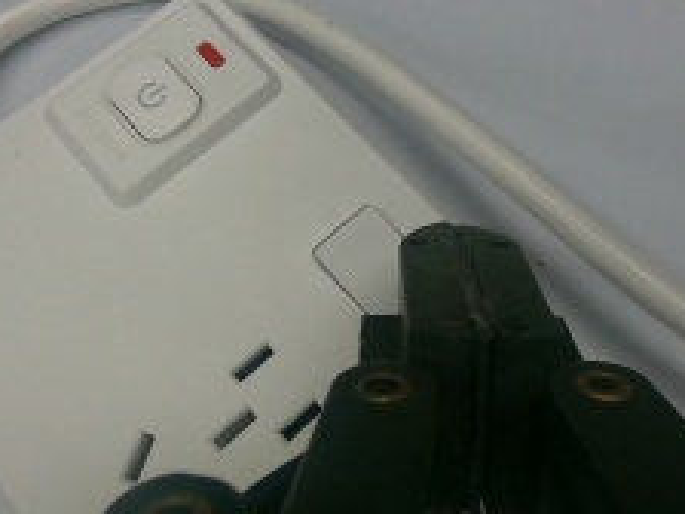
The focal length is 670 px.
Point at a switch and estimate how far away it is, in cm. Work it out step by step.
Position in the image: (154, 99)
Edge pixels: (128, 122), (176, 74)
Apparent size = √((176 - 128)² + (122 - 74)²) = 68 px
True size ≈ 1.3 cm
Depth = focal length · true size / apparent size = 670 · 1.3 / 68 = 12.8 cm
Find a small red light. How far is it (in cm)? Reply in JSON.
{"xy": [206, 50], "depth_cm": 13.0}
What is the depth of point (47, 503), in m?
0.104
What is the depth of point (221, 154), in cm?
12.4
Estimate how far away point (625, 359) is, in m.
0.134
